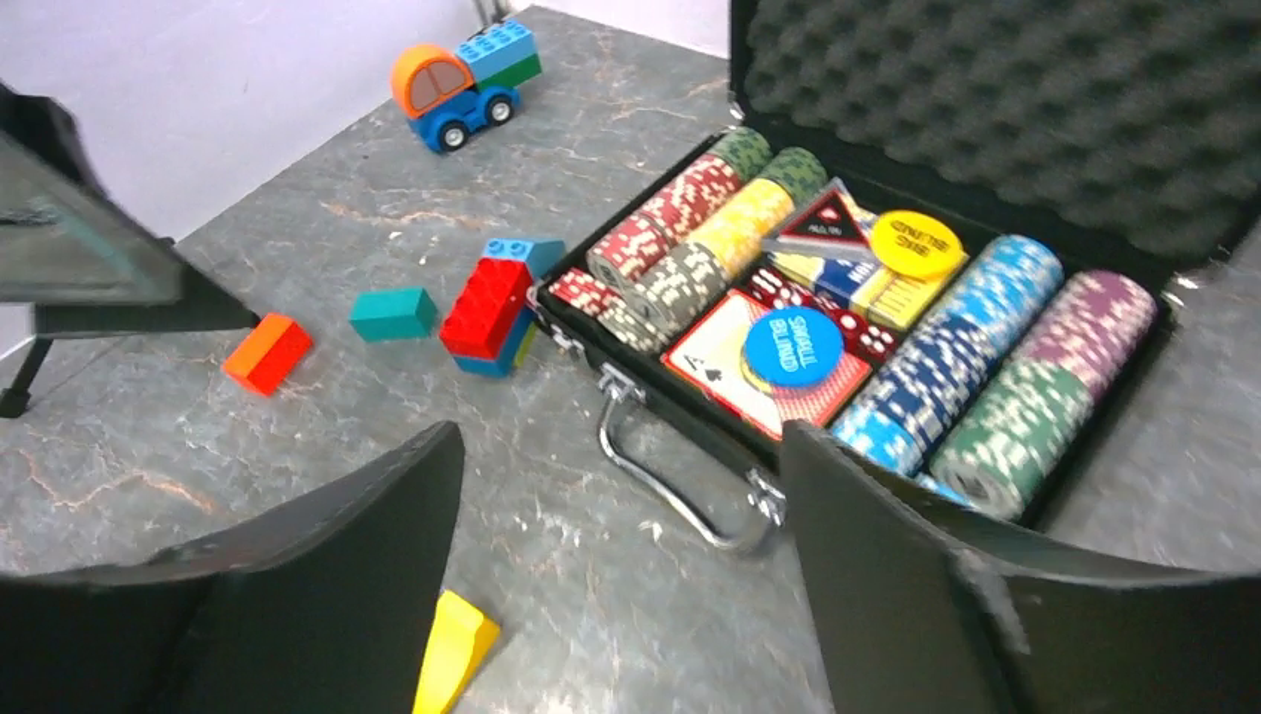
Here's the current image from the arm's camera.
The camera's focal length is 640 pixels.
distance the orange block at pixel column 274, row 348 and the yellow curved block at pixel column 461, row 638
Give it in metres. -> approx 0.254 metres
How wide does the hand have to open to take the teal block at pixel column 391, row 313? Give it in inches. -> It's about 1.3 inches across.
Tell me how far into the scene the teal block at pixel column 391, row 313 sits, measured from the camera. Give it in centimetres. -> Depth: 43.0 centimetres.
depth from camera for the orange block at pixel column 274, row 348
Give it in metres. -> 0.436 metres from the camera.
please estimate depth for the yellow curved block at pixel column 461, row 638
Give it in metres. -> The depth is 0.300 metres.
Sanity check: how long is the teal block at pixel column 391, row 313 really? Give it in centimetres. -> Roughly 5.7 centimetres.
